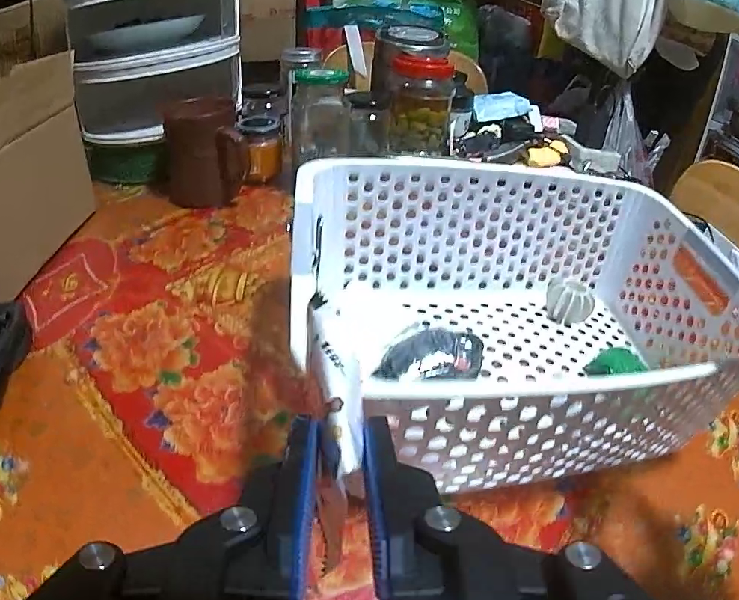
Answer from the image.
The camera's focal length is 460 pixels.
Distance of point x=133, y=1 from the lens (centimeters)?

Approximately 42.3 cm

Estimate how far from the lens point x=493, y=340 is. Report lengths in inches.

Approximately 13.8 in

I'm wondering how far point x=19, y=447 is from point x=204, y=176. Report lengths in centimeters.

Approximately 34.0 cm

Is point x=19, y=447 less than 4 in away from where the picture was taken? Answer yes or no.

No

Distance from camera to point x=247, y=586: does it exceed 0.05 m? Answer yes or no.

Yes

